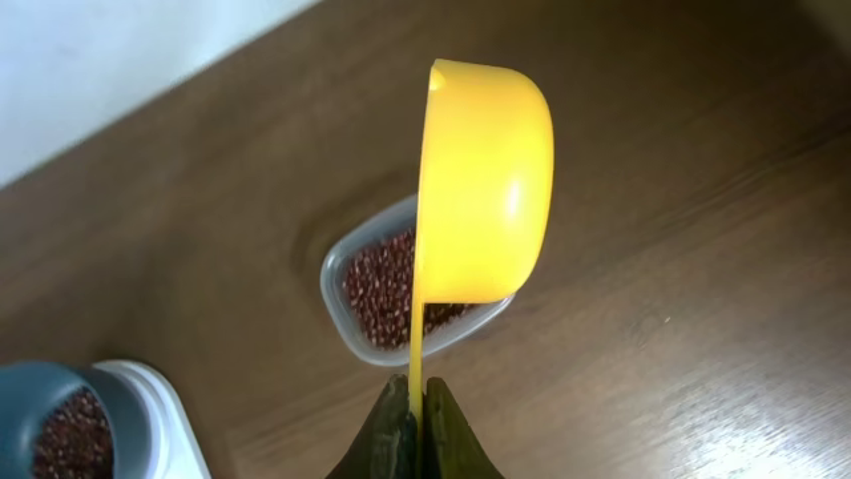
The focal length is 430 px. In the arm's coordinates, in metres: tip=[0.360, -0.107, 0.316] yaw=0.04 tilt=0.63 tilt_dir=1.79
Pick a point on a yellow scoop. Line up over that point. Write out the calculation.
Yellow scoop: at (486, 165)
Going straight down, the gripper lands at: (466, 339)
Gap right in the image ≈ 0.015 m
Gap up in the image ≈ 0.051 m
Image right, in the arm's axes = (cos(yaw), sin(yaw)) = (cos(0.04), sin(0.04)) = (0.999, 0.040)
Image up, in the arm's axes = (-sin(yaw), cos(yaw)) = (-0.040, 0.999)
Move = gap right × image right + gap up × image up = 0.015 × (0.999, 0.040) + 0.051 × (-0.040, 0.999) = (0.013, 0.052) m
Goal = tip + move = (0.360, -0.107) + (0.013, 0.052) = (0.373, -0.055) m
Distance to move = √(0.013² + 0.052²) = 0.054 m
Lined up already (within 0.02 m)? 0.054 ≥ 0.02, so no
